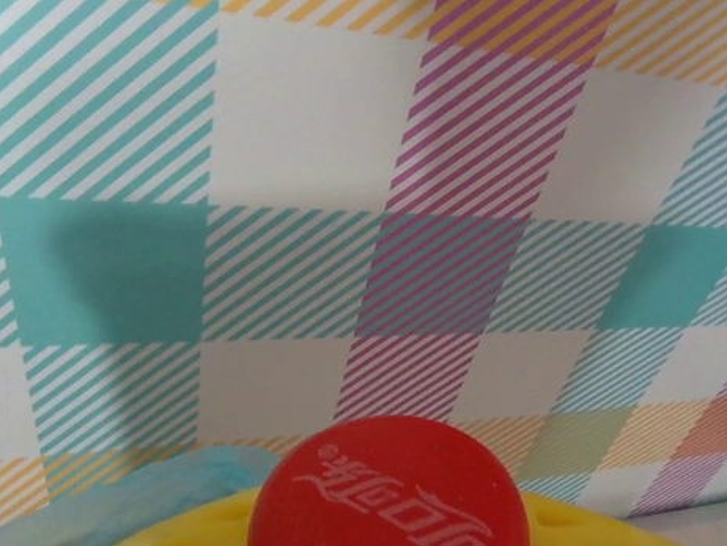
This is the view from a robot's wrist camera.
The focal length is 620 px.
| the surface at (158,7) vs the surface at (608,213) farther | The surface at (608,213). |
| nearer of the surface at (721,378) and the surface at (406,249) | The surface at (406,249). |
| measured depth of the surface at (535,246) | 14.2 inches. |
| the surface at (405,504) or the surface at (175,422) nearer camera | The surface at (405,504). |
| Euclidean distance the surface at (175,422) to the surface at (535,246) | 9.5 inches. |
